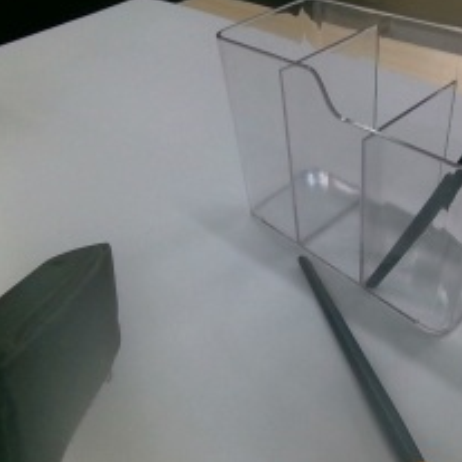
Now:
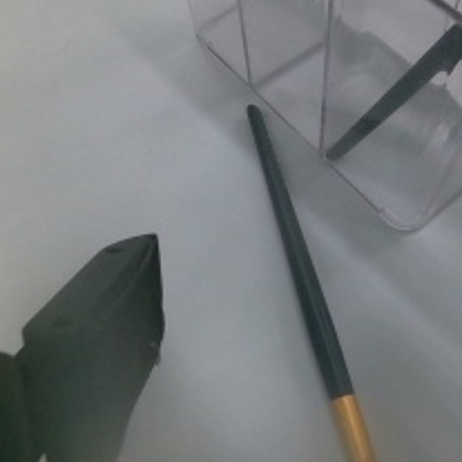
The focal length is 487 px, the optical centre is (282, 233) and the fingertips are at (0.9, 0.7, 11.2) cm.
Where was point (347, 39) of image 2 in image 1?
[373, 208]
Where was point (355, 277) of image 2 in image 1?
[406, 373]
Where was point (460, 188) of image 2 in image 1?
out of view
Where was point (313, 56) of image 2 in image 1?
[345, 218]
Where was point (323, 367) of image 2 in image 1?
[393, 444]
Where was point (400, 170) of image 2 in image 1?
[425, 290]
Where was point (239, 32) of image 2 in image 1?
[291, 202]
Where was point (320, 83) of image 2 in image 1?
[356, 232]
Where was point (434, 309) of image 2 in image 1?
out of view
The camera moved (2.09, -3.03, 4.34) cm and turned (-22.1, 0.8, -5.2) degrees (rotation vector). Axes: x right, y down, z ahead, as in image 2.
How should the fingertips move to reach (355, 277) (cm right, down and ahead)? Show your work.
Match in image 1: (406, 373)
Lens distortion: small
With the camera's turn undone = (406, 373) rotated by (22.1, -0.8, 5.2) degrees = (390, 191)
Parallax in y = 191 - 277 = -86 px
Pixels from centre = 191 - 233 = -42 px
Depth = (focal length × move down - pixels from centre × move ahead) / parallax = (487 × (-3.03) - (-42) × 4.34) / (-86) = (-1475.61 - (-182.28)) / (-86) = -1293.33 / (-86) = 15.0 cm
Right of the camera = (x - centre x) × depth / focal length = (355 - 282) × 15.0 / 487 = 2.2 cm
Down from the camera = (y - centre y) × depth / focal length = (277 - 233) × 15.0 / 487 = 1.4 cm
From the fingertips = (right, down, depth) - fingertips = (2.2, 1.4, 15.0) - (0.9, 0.7, 11.2) = (1.3, 0.7, 3.8) cm
If I closed now, would that point be between the fingertips? no
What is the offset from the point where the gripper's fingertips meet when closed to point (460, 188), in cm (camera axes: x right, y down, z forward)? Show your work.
Match in image 1: out of view, so can't triangulate
Depth ≈ 16.0 cm
Right of the camera = (x - centre x) × depth / focal length = (460 - 282) × 16.0 / 487 = 5.8 cm
Down from the camera = (y - centre y) × depth / focal length = (188 - 233) × 16.0 / 487 = -1.5 cm
From the fingertips = (right, down, depth) - fingertips = (5.8, -1.5, 16.0) - (0.9, 0.7, 11.2) = (4.9, -2.2, 4.8) cm
If I closed now, would that point be between the fingertips? no
